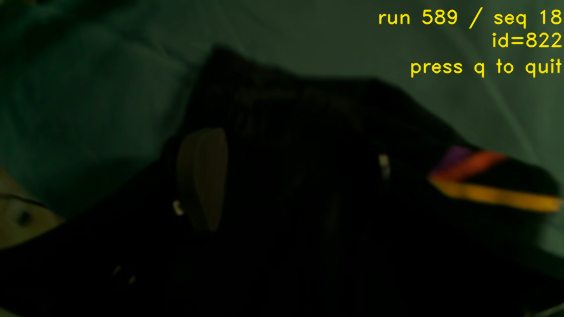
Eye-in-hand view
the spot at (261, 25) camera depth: 20.2 cm
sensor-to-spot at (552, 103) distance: 15.5 cm
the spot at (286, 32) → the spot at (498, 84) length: 15.6 cm
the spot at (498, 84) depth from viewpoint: 16.1 cm
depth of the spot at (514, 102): 15.8 cm
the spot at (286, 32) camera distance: 19.7 cm
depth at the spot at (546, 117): 15.4 cm
